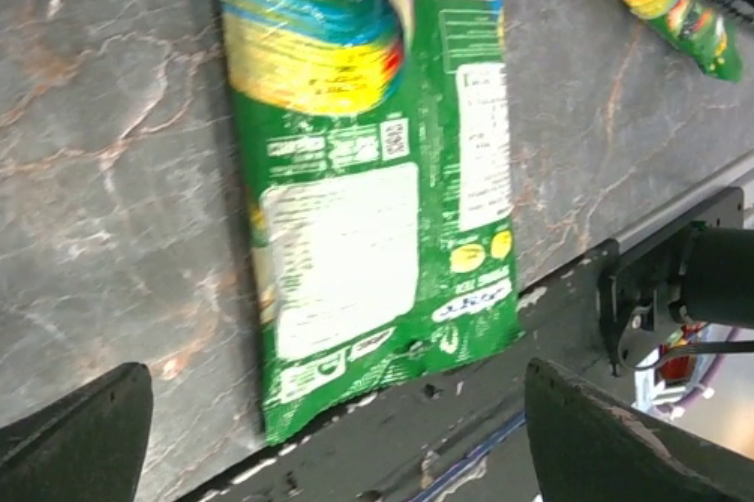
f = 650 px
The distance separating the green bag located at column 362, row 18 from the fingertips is 11.3 centimeters.
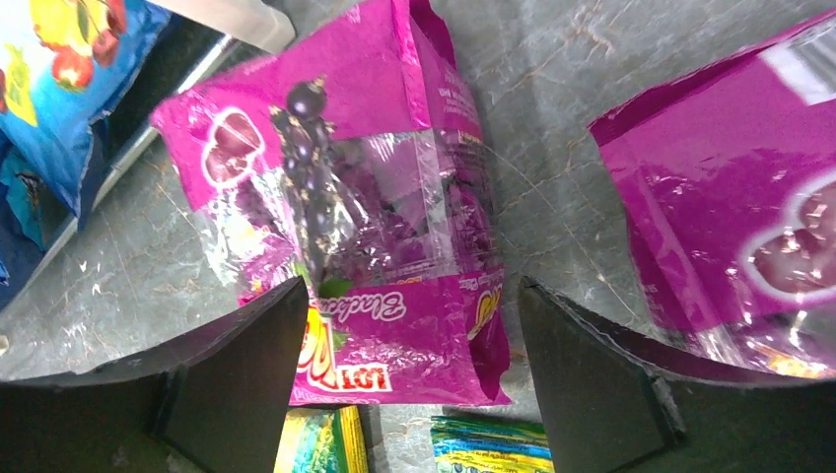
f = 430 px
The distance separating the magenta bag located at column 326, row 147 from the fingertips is 5.6 centimeters.
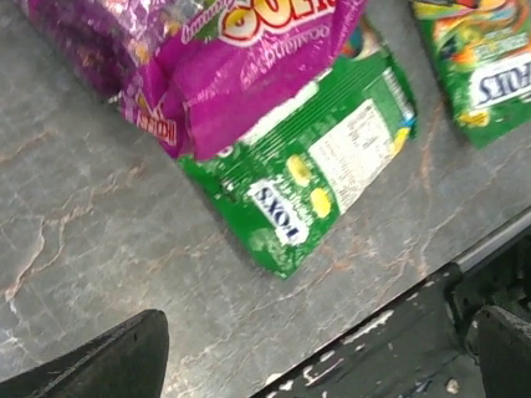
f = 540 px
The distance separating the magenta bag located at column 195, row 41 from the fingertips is 14.9 centimeters.
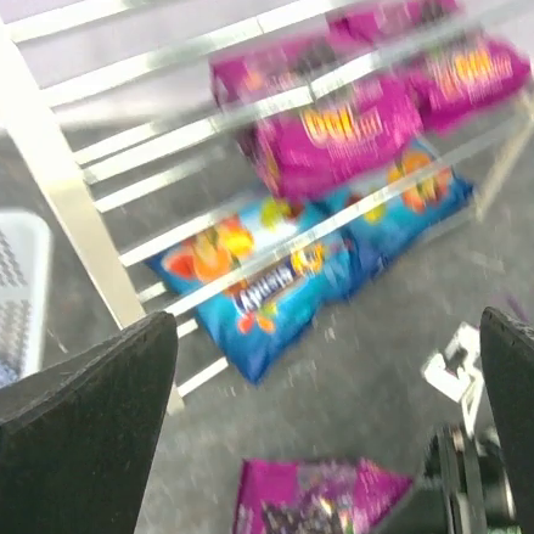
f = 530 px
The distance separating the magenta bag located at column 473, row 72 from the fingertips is 39.7 centimeters.
